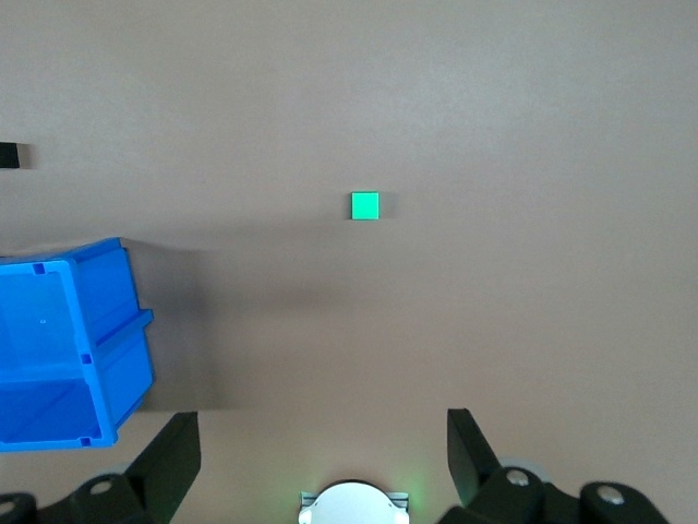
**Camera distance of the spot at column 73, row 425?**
56.5 cm.

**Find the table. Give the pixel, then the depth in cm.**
column 323, row 431, 68.6 cm

